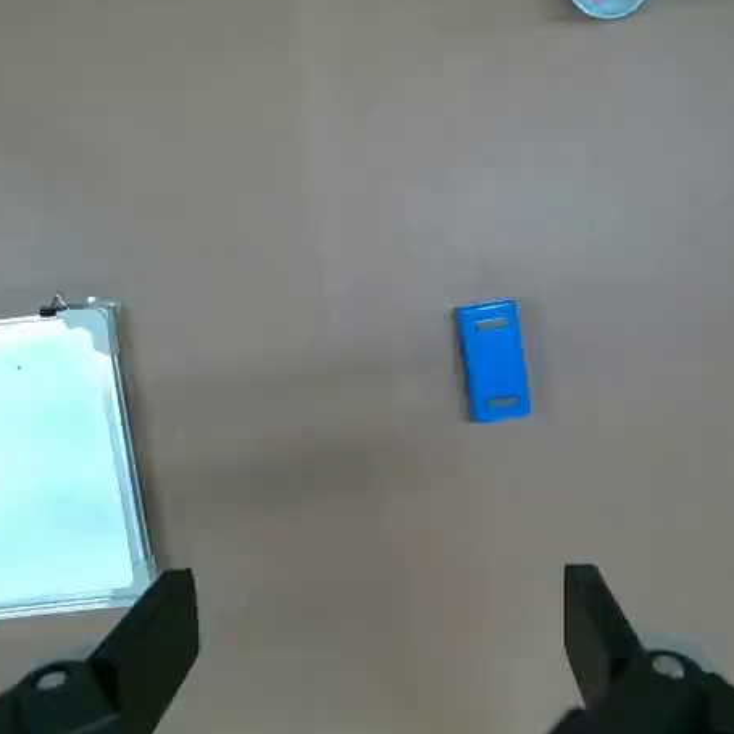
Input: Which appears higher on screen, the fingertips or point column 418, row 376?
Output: point column 418, row 376
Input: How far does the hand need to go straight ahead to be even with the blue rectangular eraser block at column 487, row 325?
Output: 41.6 centimeters
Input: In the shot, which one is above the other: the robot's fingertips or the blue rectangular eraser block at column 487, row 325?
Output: the blue rectangular eraser block at column 487, row 325
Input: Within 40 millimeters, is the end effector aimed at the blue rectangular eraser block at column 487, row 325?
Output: no
